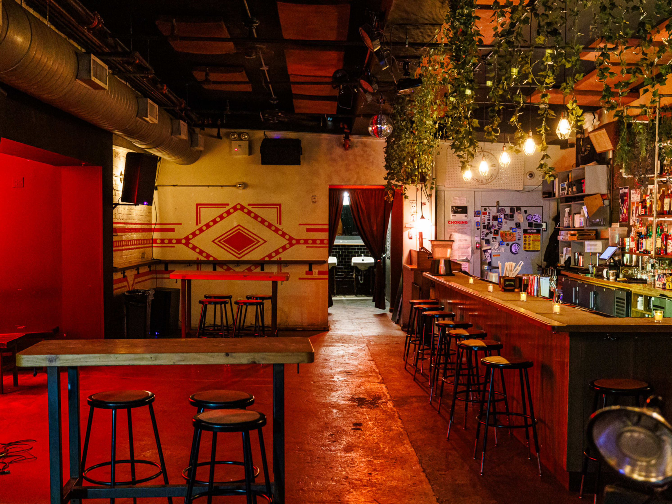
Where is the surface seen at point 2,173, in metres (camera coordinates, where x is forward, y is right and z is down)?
(7.03, -3.98, -0.93)

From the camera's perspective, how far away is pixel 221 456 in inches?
163

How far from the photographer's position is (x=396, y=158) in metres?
7.25

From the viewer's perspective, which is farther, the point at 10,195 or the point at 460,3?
the point at 10,195

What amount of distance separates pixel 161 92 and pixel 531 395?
5105mm

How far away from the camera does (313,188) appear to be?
32.5 ft

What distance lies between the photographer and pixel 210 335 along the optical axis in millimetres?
8885

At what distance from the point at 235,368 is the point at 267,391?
1.11 meters

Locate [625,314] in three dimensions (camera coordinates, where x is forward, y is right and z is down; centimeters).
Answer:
(709, 344, 75)

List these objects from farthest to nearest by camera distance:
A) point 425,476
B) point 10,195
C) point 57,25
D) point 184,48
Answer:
point 10,195 > point 184,48 > point 57,25 > point 425,476

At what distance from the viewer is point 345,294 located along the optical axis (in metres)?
14.1

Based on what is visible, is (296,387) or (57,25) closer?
(57,25)

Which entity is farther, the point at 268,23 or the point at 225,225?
the point at 225,225

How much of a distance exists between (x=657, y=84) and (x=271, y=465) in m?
4.27

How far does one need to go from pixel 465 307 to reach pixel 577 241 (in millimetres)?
3784

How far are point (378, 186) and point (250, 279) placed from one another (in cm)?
315

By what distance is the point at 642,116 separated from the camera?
24.9 feet

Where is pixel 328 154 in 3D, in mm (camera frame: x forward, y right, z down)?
(9913, -134, -1607)

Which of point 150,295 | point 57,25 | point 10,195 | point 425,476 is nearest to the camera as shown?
point 425,476

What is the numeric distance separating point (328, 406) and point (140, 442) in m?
1.73

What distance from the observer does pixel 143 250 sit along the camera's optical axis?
9285 millimetres

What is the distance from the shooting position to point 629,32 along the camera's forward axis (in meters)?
3.51

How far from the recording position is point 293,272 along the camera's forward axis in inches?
389
